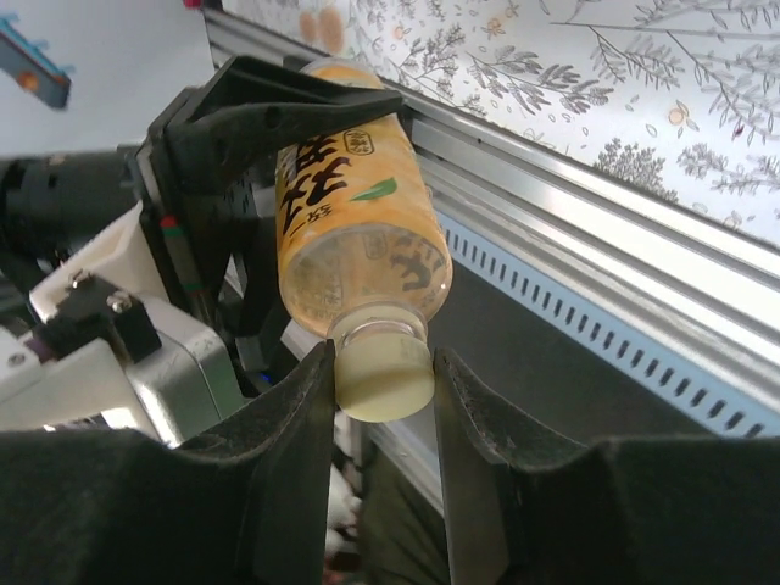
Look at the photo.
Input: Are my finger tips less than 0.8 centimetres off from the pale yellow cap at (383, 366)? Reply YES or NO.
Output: NO
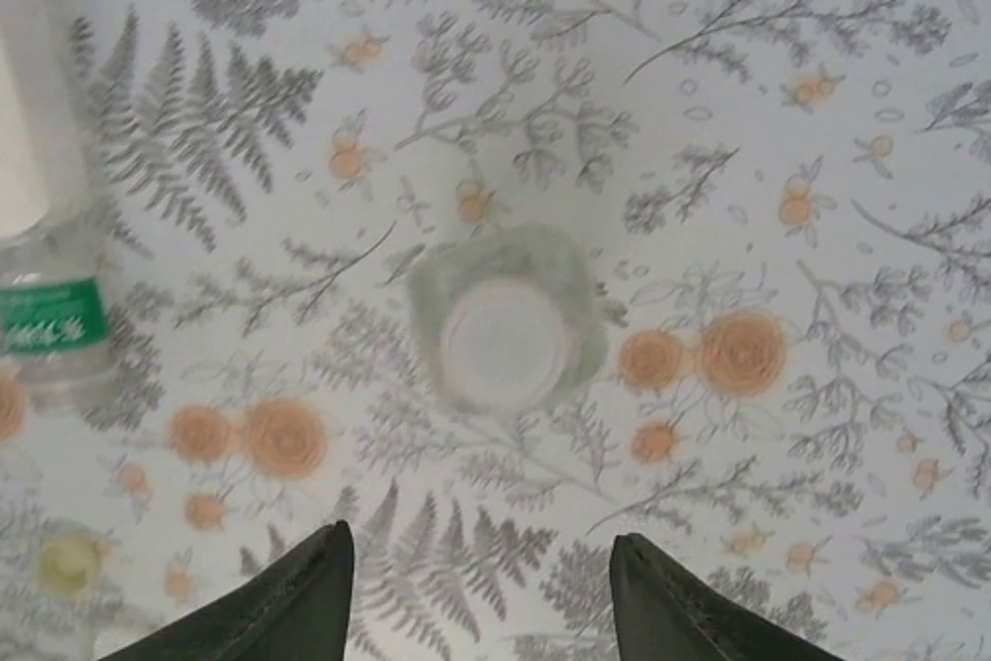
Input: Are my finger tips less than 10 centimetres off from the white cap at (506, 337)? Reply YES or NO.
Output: YES
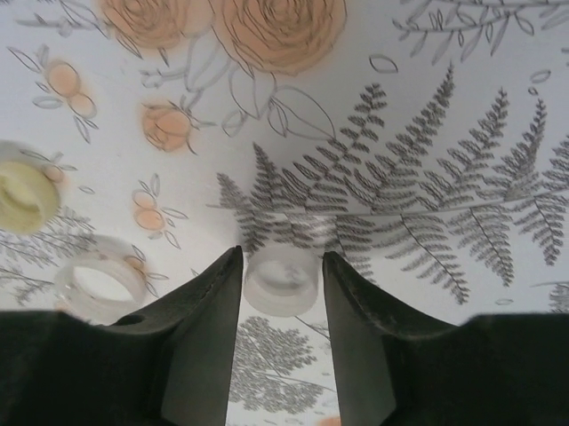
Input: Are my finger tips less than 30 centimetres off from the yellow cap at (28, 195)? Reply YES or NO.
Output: YES
